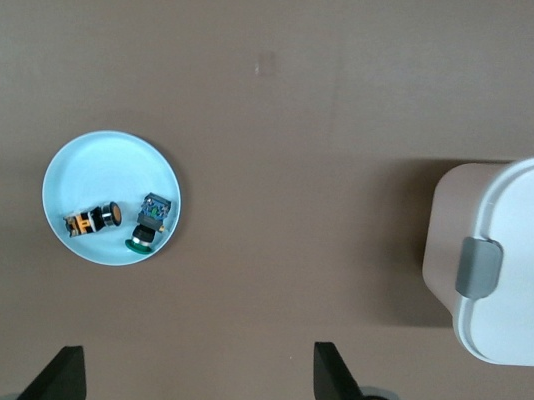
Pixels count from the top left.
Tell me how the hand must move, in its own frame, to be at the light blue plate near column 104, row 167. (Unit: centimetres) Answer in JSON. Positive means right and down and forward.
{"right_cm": -15.6, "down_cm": -8.0, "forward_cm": 37.0}
